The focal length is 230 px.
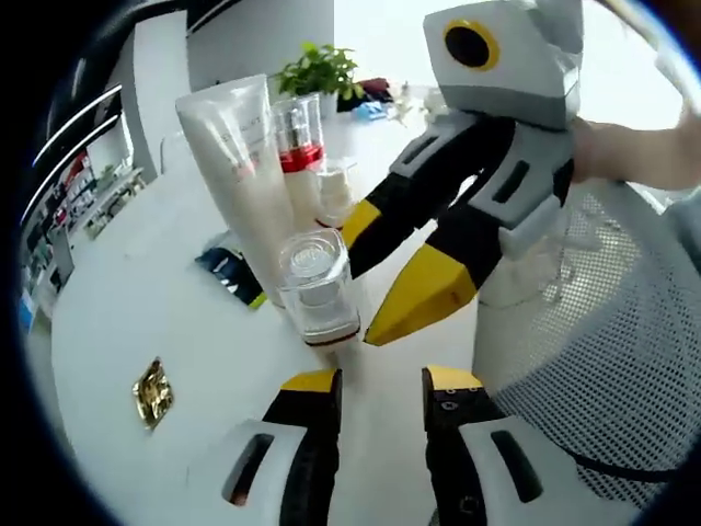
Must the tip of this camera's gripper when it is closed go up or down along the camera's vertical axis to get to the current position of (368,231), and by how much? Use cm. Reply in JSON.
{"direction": "up", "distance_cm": 6.8}

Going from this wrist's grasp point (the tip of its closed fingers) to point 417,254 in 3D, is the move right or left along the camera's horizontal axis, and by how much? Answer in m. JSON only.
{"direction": "right", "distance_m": 0.019}

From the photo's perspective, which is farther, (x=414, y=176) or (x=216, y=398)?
(x=216, y=398)

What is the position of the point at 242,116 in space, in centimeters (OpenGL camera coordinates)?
(-6.5, 7.6, -8.3)

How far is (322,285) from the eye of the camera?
0.085 m

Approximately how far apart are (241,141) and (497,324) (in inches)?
9.23

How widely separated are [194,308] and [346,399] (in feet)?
0.638

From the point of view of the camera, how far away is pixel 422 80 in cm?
153.4

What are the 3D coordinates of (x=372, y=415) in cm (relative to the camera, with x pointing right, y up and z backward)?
(-0.1, -10.5, -14.3)

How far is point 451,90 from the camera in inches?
3.67

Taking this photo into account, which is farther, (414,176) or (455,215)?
(414,176)

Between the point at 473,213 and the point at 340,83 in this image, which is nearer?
the point at 473,213

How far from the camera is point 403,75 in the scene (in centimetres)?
155.2

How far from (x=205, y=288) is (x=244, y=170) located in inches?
7.73

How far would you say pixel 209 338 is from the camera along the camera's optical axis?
0.179 m

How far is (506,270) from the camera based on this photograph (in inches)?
8.88

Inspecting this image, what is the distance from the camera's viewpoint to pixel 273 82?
1.656 m

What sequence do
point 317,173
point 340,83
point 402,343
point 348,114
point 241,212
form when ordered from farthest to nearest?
point 348,114 > point 340,83 > point 402,343 > point 317,173 > point 241,212

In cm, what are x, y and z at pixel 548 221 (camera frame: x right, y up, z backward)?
(6.7, 1.8, -6.9)

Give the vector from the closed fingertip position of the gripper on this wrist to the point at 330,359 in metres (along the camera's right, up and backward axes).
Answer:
(-0.032, -0.021, -0.048)

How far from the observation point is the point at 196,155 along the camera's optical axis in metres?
0.070

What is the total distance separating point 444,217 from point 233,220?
0.101 metres

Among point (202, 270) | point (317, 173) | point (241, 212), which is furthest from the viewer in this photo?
point (202, 270)

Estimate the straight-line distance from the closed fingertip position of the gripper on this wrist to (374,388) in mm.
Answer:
51

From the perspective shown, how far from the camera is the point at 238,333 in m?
0.185

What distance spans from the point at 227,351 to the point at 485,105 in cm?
26.2

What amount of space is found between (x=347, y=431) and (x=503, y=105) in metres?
0.216
